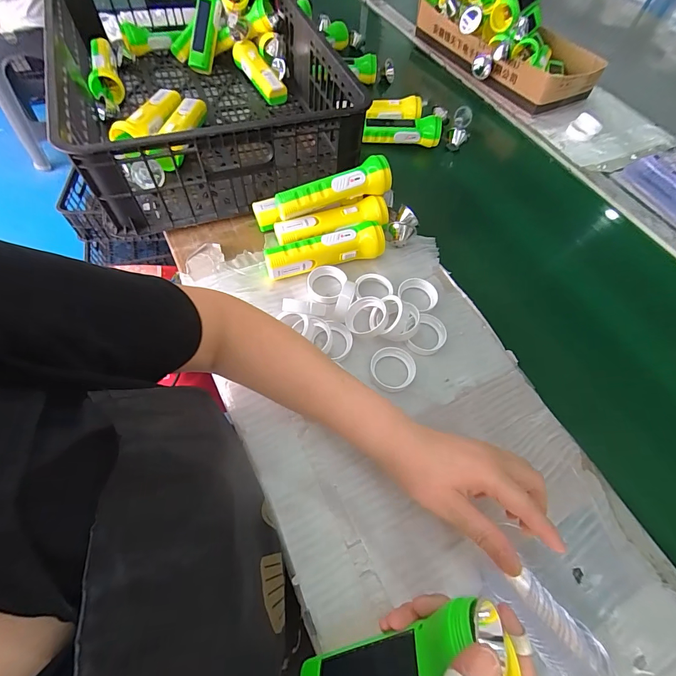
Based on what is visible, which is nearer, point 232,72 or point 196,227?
point 196,227

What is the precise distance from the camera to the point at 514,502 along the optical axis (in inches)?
10.37

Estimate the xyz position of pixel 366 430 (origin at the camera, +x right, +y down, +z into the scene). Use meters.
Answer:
(0.024, 0.078, 0.295)

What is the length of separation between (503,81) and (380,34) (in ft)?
1.249

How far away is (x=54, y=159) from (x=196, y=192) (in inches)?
45.43

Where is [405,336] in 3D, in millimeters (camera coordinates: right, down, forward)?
(81, -2, 425)

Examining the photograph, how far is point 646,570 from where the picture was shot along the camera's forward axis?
32.8cm

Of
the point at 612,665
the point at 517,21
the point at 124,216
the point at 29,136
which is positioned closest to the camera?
the point at 612,665

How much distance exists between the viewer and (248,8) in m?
0.571

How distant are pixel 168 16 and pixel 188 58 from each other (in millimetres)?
82

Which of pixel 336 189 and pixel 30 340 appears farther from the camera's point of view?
pixel 336 189

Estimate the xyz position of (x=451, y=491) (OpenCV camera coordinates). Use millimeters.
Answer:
(88, 118, 271)

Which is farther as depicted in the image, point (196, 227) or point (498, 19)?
point (498, 19)

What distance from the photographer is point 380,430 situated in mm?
293

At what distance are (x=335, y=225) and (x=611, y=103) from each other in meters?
0.613

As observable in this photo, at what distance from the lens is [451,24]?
0.654 meters

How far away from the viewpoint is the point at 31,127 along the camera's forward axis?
1.159m

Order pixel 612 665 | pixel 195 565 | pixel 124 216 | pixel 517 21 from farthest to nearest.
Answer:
pixel 517 21
pixel 124 216
pixel 612 665
pixel 195 565

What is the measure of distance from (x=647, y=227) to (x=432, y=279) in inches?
13.91

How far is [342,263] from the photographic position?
1.593ft

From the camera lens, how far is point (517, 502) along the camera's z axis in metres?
0.263

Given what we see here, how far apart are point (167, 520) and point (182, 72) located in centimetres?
76.3

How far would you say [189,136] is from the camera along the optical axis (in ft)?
1.302
